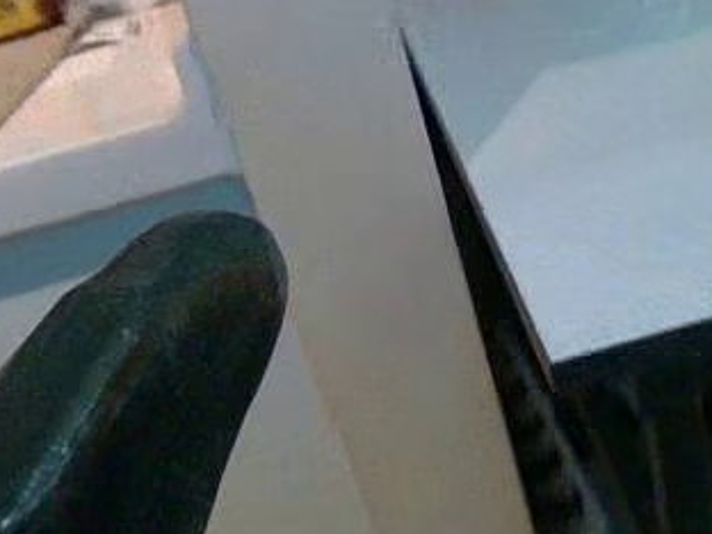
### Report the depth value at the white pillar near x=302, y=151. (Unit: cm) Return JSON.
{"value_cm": 44.8}

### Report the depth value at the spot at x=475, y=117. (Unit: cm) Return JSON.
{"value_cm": 52.4}

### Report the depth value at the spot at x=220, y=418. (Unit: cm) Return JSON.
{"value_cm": 8.9}

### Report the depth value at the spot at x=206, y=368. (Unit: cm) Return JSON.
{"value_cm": 8.5}

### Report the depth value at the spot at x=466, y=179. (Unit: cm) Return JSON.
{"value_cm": 45.8}

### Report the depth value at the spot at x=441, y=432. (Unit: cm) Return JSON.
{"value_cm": 55.7}

